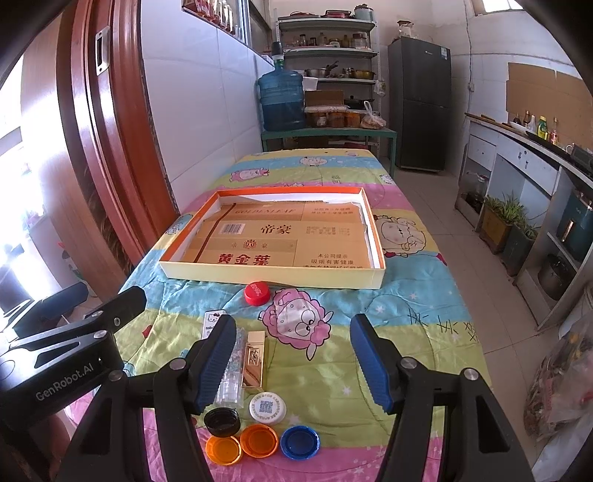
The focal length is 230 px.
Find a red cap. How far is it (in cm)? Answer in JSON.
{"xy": [257, 293], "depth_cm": 25.8}
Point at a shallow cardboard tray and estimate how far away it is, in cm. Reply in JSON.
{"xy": [267, 276], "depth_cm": 26.8}
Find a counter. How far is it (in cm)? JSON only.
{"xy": [426, 297], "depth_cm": 24.4}
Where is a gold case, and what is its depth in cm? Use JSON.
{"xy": [254, 363], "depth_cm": 18.6}
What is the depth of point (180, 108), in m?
0.41
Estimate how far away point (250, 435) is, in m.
0.14
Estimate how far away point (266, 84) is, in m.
1.02
